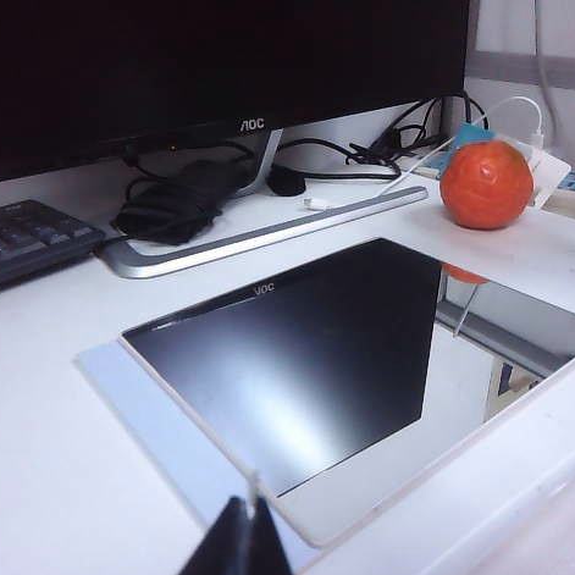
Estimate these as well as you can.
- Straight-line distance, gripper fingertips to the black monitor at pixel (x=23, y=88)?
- around 378 millimeters
